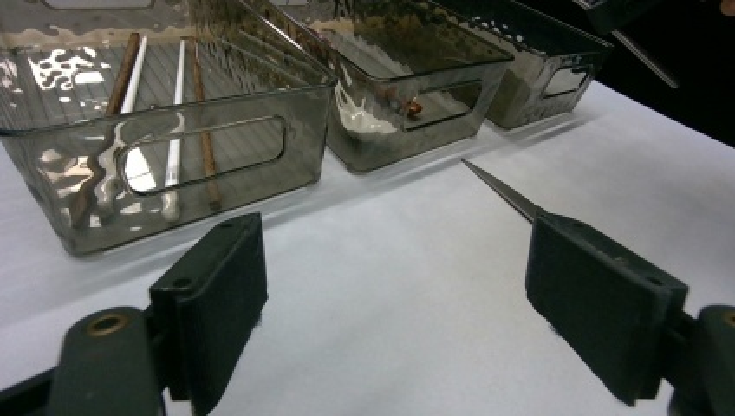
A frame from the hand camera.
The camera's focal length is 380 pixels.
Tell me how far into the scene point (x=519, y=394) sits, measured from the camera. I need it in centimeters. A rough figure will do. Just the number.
18

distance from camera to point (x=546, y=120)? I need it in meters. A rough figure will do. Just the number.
0.42

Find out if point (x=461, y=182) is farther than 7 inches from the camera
Yes.

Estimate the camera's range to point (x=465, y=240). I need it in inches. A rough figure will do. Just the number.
10

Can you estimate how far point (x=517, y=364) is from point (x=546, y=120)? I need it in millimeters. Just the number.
311

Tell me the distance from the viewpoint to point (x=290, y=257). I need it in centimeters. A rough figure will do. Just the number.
22

